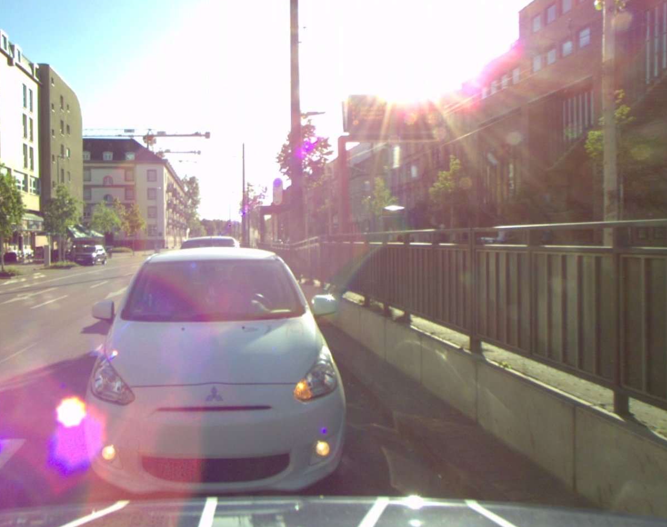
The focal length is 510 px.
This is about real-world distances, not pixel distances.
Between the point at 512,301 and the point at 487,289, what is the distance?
33cm

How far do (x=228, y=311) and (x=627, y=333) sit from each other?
2896mm

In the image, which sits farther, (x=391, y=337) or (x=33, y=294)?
(x=33, y=294)

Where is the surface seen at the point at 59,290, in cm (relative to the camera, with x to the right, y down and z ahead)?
(-1040, 104, 1736)

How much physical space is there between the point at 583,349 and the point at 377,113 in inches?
253

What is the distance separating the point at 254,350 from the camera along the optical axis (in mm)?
3346

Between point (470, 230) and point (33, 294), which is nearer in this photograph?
point (33, 294)

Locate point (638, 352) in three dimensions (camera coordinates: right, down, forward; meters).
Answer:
(1.38, 0.42, 2.85)

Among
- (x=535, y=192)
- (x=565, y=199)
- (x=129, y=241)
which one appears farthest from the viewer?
(x=129, y=241)

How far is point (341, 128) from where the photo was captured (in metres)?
9.04

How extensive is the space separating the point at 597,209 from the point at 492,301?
4091 cm

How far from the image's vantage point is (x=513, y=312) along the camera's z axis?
3771 millimetres

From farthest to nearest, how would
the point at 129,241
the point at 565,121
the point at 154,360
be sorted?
1. the point at 129,241
2. the point at 565,121
3. the point at 154,360

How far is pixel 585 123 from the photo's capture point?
1729 inches

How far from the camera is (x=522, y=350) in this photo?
12.1ft

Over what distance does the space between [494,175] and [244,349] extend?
56.8 m

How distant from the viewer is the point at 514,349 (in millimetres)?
3803

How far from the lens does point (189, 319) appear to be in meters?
4.62

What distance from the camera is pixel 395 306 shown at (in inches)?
235

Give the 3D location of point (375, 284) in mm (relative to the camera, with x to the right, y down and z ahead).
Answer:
(426, 252, 6667)

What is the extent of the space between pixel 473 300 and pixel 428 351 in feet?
3.27

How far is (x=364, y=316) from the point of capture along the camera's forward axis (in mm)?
6895

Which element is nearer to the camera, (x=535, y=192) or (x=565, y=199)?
(x=535, y=192)
